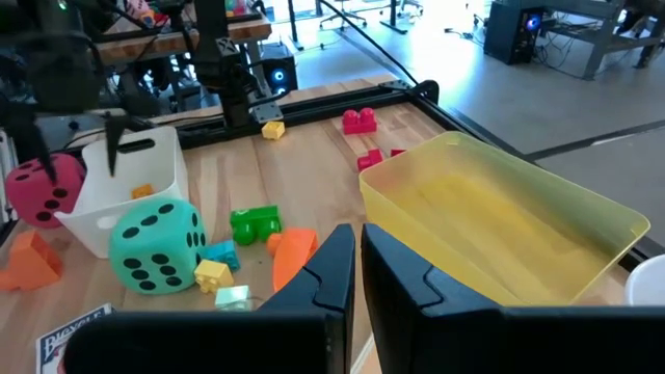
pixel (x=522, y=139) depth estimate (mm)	2154
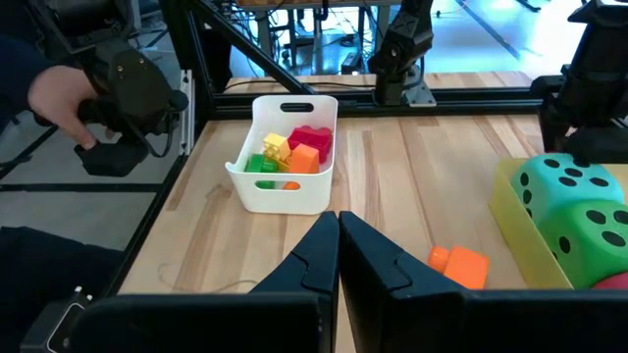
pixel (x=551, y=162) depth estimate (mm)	372
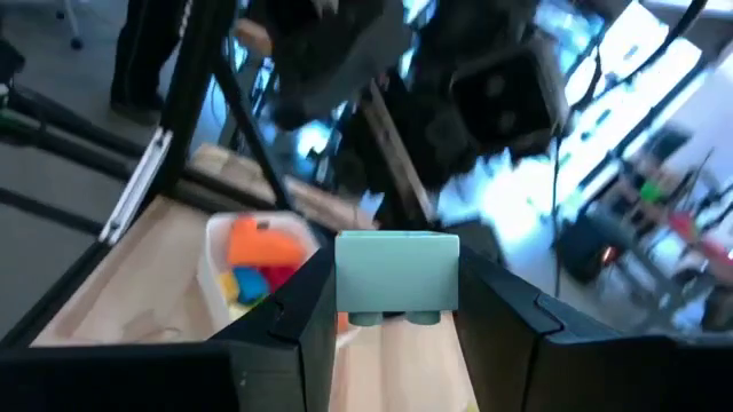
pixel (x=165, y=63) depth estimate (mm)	2105
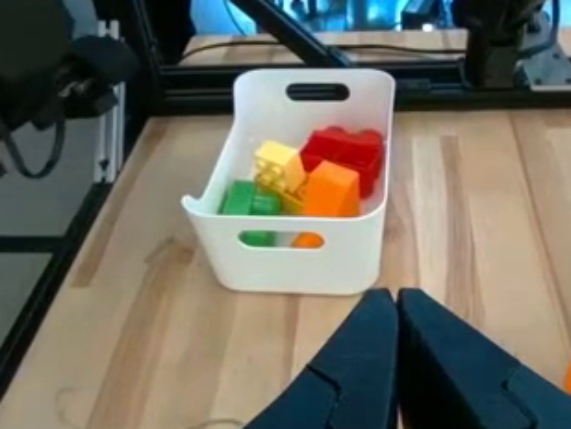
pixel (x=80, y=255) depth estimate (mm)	501
